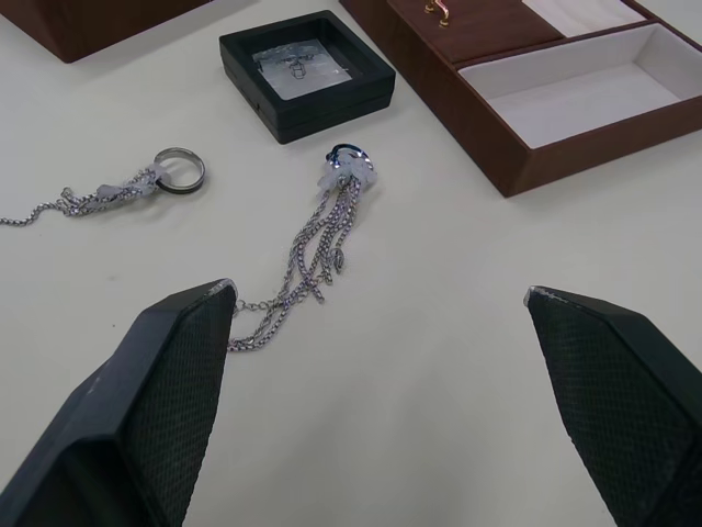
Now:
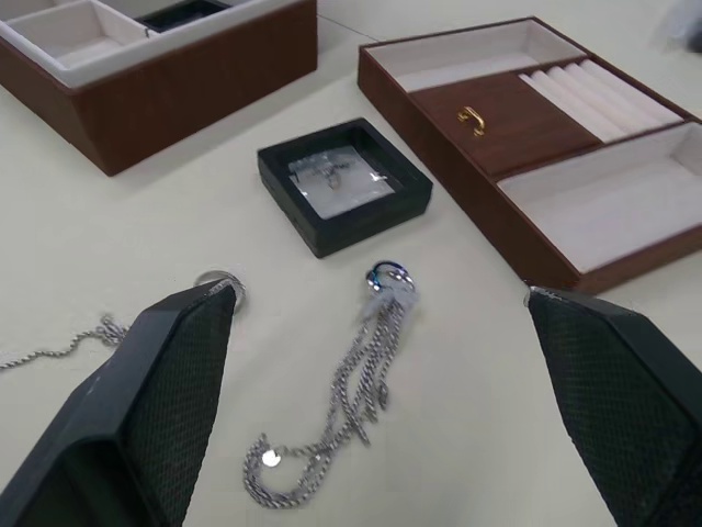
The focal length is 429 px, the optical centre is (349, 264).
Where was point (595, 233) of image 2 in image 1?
[552, 127]
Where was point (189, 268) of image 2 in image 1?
[150, 149]
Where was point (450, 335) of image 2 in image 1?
[405, 211]
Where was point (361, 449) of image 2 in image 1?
[315, 305]
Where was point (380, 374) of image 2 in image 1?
[336, 244]
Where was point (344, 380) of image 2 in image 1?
[302, 247]
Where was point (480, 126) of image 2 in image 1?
[445, 17]
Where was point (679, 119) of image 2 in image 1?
[644, 19]
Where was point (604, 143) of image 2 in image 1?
[568, 38]
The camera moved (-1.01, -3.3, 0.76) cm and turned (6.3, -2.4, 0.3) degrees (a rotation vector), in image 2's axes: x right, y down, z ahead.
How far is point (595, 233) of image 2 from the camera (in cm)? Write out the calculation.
Same point in image 1: (552, 127)
Lens distortion: small
Corrected for the turn = (552, 127) rotated by (-6.3, 2.4, -0.3) degrees = (568, 174)
Disparity in y = 174 − 233 = -59 px
Pixels from centre = 174 − 264 = -90 px
Depth = (focal length × move down − pixels from centre × move ahead) ÷ disparity = (429 × (-3.3) − (-90) × 0.76) ÷ (-59) = (-1415.7 − (-68.4)) ÷ (-59) = -1347.3 ÷ (-59) = 22.8 cm
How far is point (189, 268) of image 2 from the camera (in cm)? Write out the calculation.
Same point in image 1: (150, 149)
Lens distortion: small
Corrected for the turn = (150, 149) rotated by (-6.3, 2.4, -0.3) degrees = (175, 201)
Disparity in y = 201 − 268 = -67 px
Pixels from centre = 201 − 264 = -63 px
Depth = (focal length × move down − pixels from centre × move ahead) ÷ disparity = (429 × (-3.3) − (-63) × 0.76) ÷ (-67) = (-1415.7 − (-47.88)) ÷ (-67) = -1367.82 ÷ (-67) = 20.4 cm
